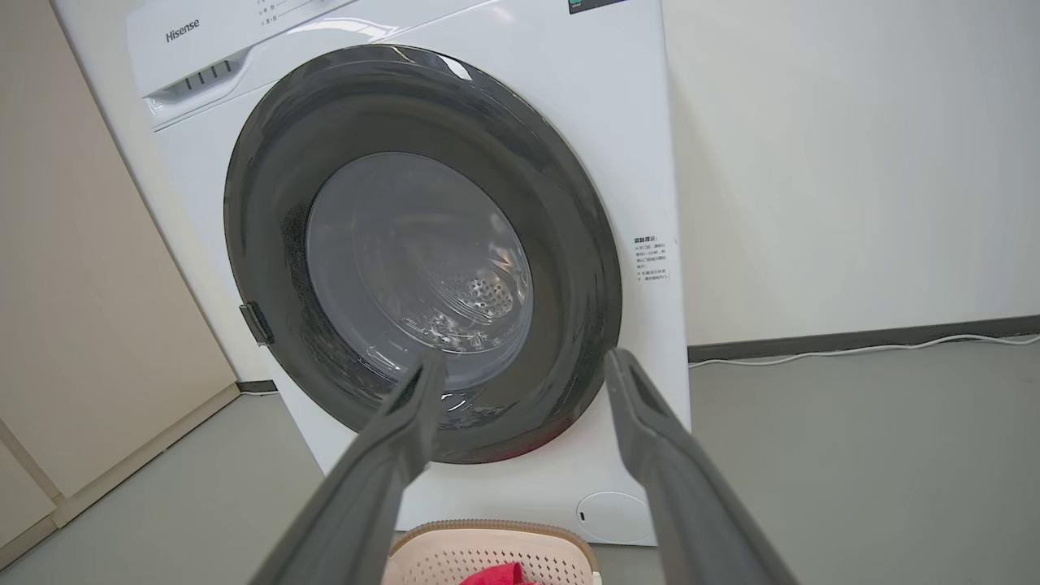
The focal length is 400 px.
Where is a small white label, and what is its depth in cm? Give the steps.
Pixel: (652, 249)
Endpoints: (649, 235), (653, 280)
Apparent size = sqrt((653 - 649)^2 + (280 - 235)^2) = 45 px
Physical size: about 4.7 cm
Depth = focal length * physical size / apparent size = 400 * 4.7 / 45 = 41.8 cm
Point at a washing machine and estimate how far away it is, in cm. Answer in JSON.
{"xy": [417, 143], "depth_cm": 39.6}
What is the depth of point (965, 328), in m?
0.784
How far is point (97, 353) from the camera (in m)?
0.909
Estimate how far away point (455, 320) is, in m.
0.524
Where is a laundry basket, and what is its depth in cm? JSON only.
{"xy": [449, 549], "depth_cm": 55.9}
